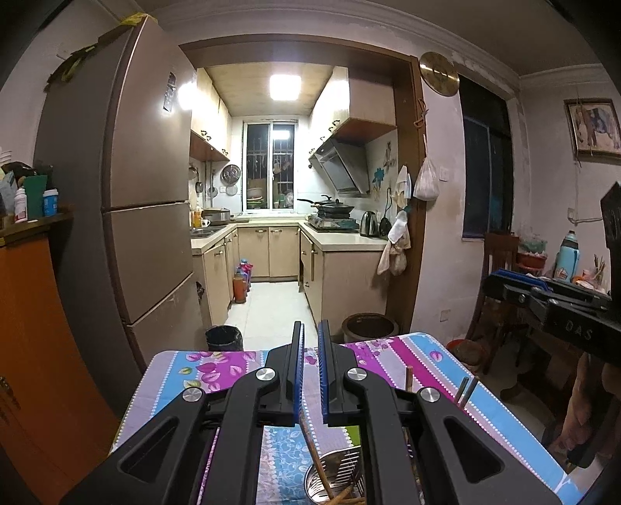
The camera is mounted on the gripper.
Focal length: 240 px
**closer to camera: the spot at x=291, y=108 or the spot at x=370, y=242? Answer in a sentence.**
Measured from the camera, the closer of the spot at x=291, y=108 and the spot at x=370, y=242 is the spot at x=370, y=242.

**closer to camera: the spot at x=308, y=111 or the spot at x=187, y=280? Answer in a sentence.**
Measured from the camera, the closer of the spot at x=308, y=111 and the spot at x=187, y=280 is the spot at x=187, y=280.

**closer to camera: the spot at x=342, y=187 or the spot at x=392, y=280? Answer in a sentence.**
Measured from the camera, the closer of the spot at x=342, y=187 and the spot at x=392, y=280 is the spot at x=392, y=280.

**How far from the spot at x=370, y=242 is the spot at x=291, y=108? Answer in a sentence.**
The vector from the spot at x=291, y=108 to the spot at x=370, y=242 has a length of 2.27 m.

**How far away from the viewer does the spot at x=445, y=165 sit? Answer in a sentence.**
From the look of it, the spot at x=445, y=165 is 1.25 m from the camera.

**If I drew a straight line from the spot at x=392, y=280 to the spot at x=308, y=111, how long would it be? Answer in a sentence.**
The vector from the spot at x=392, y=280 to the spot at x=308, y=111 has a length of 2.56 m.

